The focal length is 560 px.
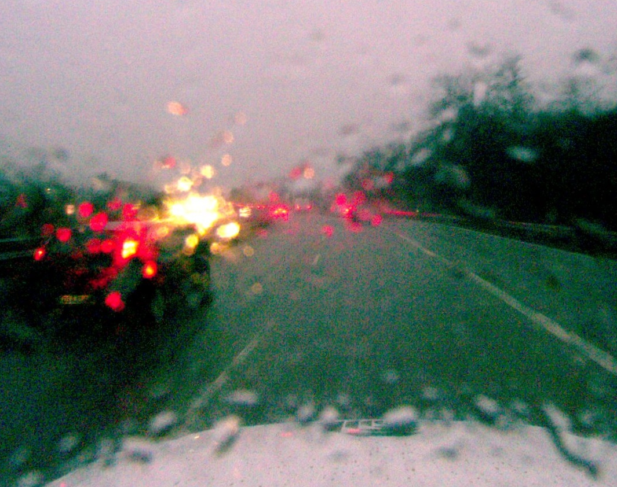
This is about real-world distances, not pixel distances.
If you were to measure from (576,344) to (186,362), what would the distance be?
13.7 feet

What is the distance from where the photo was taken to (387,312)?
26.9 feet

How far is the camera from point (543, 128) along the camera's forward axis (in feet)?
108

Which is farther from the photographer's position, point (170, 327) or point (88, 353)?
point (170, 327)

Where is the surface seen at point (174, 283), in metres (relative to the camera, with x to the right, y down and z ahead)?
(-2.02, 0.58, 9.03)

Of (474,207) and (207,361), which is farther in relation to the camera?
(474,207)

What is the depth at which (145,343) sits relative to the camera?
6.80m

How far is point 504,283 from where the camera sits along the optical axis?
10519 millimetres

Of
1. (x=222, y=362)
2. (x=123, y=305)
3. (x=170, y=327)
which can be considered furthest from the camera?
(x=170, y=327)

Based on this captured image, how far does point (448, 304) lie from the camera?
349 inches

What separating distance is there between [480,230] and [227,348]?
28.6 metres

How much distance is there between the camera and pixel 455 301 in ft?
29.8

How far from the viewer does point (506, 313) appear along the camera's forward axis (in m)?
7.80

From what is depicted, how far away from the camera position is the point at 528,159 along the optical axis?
33.0m

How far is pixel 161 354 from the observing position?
6.52 meters

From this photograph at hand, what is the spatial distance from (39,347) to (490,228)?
98.1 feet

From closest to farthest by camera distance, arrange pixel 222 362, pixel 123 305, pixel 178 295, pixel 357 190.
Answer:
pixel 222 362 → pixel 123 305 → pixel 178 295 → pixel 357 190

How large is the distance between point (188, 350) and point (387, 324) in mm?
2588

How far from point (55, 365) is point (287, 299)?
14.2ft

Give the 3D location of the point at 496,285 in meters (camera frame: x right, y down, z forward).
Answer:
(3.61, 0.79, 10.44)

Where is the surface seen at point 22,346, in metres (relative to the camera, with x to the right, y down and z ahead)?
(-2.82, 1.00, 6.05)

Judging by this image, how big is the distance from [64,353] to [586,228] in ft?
86.6

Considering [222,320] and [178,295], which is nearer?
[222,320]
